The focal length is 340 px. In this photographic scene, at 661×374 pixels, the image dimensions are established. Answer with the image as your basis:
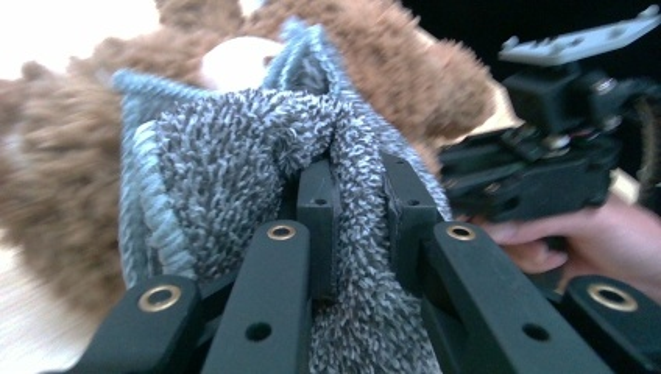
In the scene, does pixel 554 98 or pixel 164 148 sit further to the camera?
pixel 554 98

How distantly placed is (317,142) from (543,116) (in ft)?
0.47

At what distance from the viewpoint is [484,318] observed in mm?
52

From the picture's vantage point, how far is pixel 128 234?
0.10m

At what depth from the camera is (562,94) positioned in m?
0.17

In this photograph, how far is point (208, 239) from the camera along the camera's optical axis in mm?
92

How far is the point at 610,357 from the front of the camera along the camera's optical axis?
0.05 m

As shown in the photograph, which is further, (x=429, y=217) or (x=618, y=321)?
(x=429, y=217)

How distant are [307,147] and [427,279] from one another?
4.9cm

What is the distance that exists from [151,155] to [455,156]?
174 mm

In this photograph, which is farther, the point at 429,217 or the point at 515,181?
the point at 515,181

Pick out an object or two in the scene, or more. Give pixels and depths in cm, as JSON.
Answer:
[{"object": "grey cloth", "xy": [234, 179], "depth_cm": 9.4}]

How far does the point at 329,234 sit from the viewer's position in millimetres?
82

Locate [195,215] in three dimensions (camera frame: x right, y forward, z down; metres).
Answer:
(-0.036, 0.090, 0.008)

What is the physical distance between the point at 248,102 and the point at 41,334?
0.469 ft

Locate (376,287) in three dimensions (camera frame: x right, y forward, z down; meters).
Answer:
(0.011, 0.084, 0.025)

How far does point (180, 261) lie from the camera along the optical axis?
0.09 m

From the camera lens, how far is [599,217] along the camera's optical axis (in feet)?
0.61
